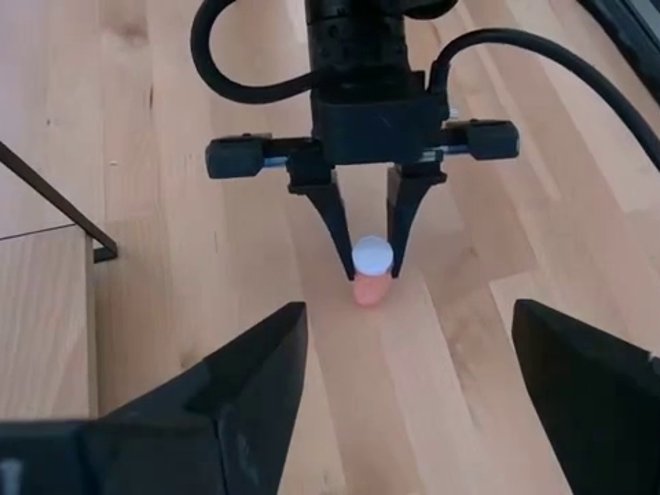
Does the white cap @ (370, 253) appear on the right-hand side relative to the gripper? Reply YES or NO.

NO.

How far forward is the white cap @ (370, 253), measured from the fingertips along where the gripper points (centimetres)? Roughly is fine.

About 17cm.

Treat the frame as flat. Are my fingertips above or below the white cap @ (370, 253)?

Below.

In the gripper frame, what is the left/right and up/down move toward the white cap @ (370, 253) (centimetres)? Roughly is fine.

Left 1cm / down 5cm.

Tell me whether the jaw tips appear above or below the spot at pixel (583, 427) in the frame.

Above.

